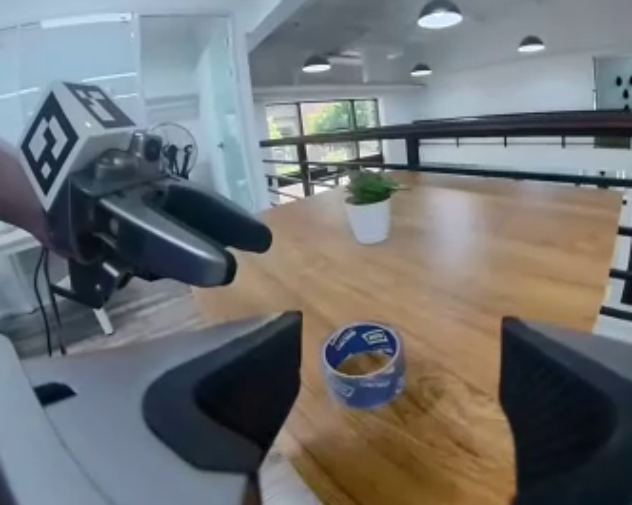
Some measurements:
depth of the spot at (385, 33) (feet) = 16.0
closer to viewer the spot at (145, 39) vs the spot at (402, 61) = spot at (145, 39)
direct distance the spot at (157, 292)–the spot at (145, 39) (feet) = 8.3
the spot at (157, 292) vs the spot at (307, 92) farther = spot at (307, 92)
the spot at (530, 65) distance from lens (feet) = 13.6
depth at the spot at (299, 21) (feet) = 15.1
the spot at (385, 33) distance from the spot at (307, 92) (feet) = 7.1
